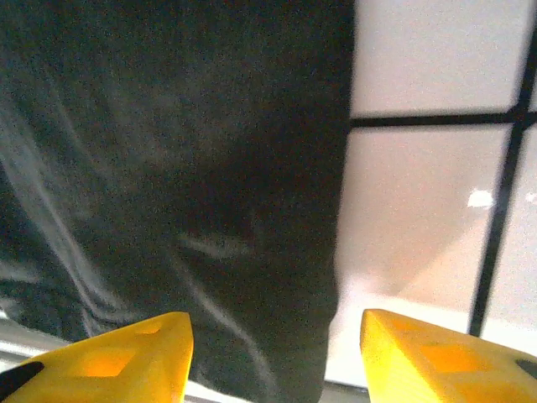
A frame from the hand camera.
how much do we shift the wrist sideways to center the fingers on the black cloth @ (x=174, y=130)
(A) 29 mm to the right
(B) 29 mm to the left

(B) 29 mm to the left

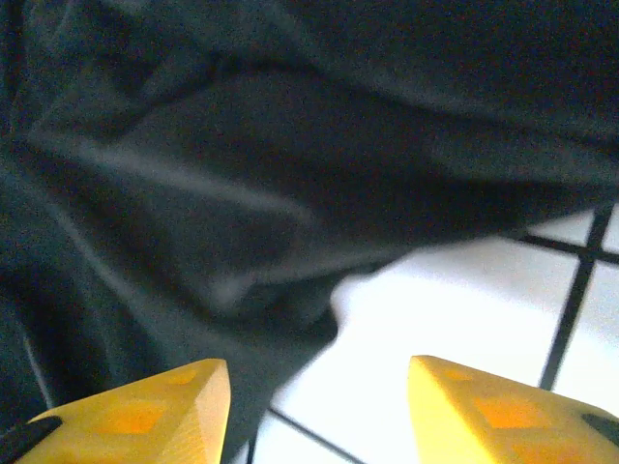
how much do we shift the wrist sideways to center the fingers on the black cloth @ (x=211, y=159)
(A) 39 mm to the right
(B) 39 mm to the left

(B) 39 mm to the left

